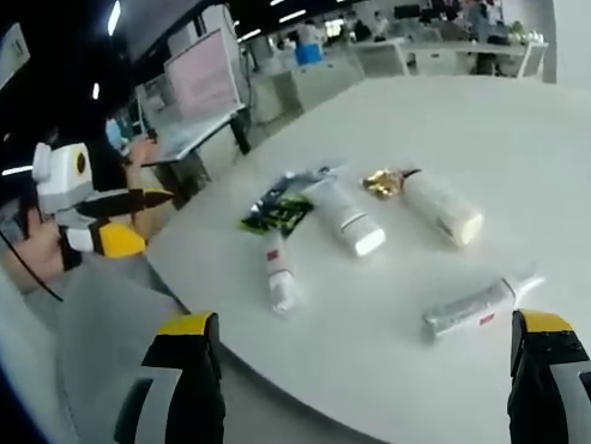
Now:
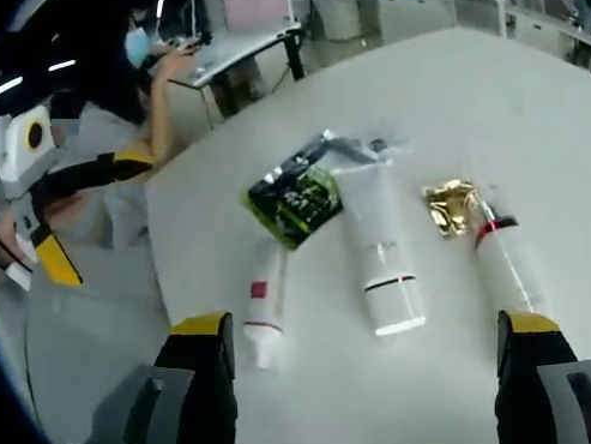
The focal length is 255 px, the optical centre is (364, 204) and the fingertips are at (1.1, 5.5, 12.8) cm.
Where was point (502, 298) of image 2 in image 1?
[433, 215]
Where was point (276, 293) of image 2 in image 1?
[285, 254]
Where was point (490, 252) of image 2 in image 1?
[414, 195]
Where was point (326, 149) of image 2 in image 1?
[290, 182]
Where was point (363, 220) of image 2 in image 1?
[327, 203]
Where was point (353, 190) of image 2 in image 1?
[315, 195]
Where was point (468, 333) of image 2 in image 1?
[419, 240]
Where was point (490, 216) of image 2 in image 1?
[402, 174]
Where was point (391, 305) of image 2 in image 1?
[359, 229]
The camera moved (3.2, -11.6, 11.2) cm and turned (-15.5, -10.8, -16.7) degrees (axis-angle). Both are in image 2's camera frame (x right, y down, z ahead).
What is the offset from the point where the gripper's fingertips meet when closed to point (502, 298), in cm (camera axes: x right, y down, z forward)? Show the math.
Same point in image 1: (433, 215)
Lens distortion: too large to triangulate
Depth ≈ 16.7 cm
Right of the camera ≈ 10.8 cm
Down from the camera ≈ 7.3 cm
Offset = (right, down, depth) − fingertips = (10.8, 7.3, 16.7) − (1.1, 5.5, 12.8) = (9.7, 1.8, 3.9) cm
If I closed now, would that point be between the fingertips? no
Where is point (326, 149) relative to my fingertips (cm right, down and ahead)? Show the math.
Same point in image 1: (290, 182)
Lens distortion: small
Without the rotation = (290, 182) rotated by (15.5, 10.8, 16.7) degrees = (356, 97)
Disparity in y = 97 − 149 = -52 px
Pixels from centre = 97 − 204 = -107 px
Depth = (focal length × move down − pixels from centre × move ahead) / disparity = (255 × (-11.6) − (-107) × 11.2) / (-52) = (-2958 − (-1198.4)) / (-52) = -1759.6 / (-52) = 33.8 cm
Right of the camera = (x − centre x) × depth / focal length = (326 − 364) × 33.8 / 255 = -5.0 cm
Down from the camera = (y − centre y) × depth / focal length = (149 − 204) × 33.8 / 255 = -7.3 cm
Offset = (right, down, depth) − fingertips = (-5.0, -7.3, 33.8) − (1.1, 5.5, 12.8) = (-6.1, -12.8, 21.0) cm
If I closed now, would that point be between the fingertips? no
